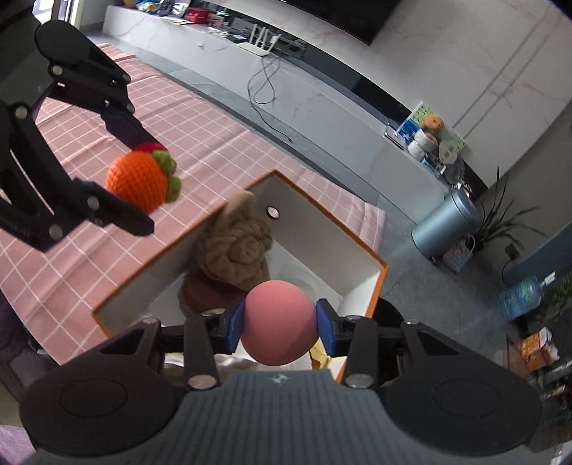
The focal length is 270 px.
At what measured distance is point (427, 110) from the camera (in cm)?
133.1

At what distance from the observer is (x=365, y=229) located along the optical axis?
583 mm

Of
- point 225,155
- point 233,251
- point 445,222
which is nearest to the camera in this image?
point 233,251

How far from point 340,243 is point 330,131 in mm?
1294

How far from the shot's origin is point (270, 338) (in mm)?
124

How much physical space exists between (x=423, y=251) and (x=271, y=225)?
1327mm

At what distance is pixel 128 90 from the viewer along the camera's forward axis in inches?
20.29

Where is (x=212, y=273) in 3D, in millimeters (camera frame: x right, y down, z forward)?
(-79, 36, 290)

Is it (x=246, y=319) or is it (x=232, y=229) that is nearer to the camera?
(x=246, y=319)

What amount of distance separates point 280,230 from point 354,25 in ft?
4.804

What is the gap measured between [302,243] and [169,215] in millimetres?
211

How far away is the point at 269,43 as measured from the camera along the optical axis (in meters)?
1.415

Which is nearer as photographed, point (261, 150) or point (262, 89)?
point (261, 150)

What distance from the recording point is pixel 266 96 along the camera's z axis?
4.860 ft

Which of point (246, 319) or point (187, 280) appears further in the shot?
point (187, 280)

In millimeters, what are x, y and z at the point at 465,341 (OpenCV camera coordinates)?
(1041, 574, 1192)

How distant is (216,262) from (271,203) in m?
0.152

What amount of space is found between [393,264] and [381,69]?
117.2cm

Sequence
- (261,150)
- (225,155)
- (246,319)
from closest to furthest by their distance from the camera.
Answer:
(246,319) < (225,155) < (261,150)

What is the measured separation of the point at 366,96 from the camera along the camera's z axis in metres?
1.478

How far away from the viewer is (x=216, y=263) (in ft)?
0.919

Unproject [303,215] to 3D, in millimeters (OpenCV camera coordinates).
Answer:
(29, -37, 383)

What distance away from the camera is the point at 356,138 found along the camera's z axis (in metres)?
1.440
